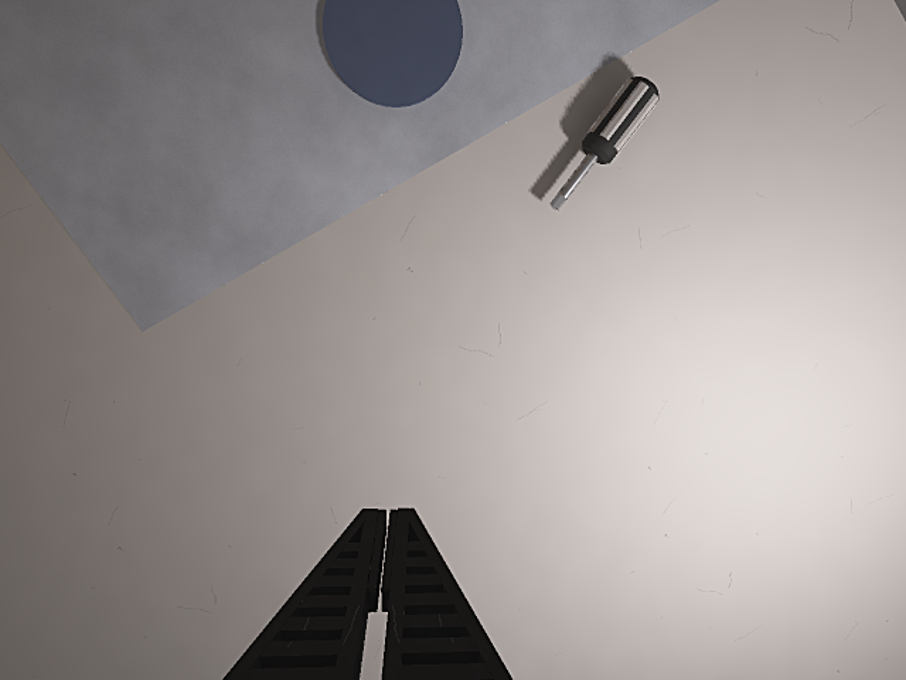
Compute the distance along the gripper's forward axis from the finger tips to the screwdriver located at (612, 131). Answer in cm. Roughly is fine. 25 cm forward.
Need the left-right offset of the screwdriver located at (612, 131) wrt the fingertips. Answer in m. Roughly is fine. For the screwdriver located at (612, 131): 0.14 m right.
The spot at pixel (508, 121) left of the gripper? No.
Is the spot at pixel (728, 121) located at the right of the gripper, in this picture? Yes.
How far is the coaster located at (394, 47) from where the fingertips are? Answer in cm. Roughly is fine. 32 cm, roughly.
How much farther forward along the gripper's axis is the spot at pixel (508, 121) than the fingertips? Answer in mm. About 275 mm, forward only.
